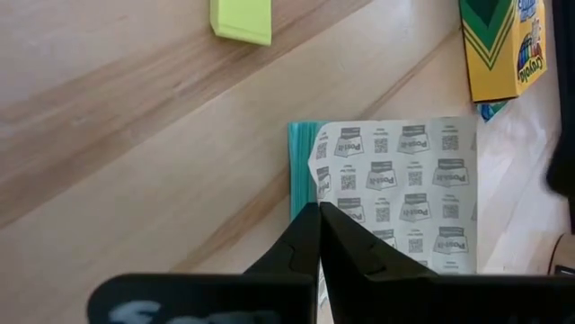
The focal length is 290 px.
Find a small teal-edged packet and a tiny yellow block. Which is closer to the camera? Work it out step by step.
Small teal-edged packet: pixel (394, 198), depth ≈ 12.8 cm
Tiny yellow block: pixel (240, 18), depth ≈ 9.4 cm
Compare the depths: 9.4 < 12.8
Closer to the camera: tiny yellow block
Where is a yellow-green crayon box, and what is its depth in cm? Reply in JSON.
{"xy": [503, 45], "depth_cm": 18.2}
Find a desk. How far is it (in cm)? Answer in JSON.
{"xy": [118, 171], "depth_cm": 8.1}
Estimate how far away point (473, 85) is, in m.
0.202
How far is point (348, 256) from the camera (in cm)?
6.8
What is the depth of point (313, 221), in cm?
8.7
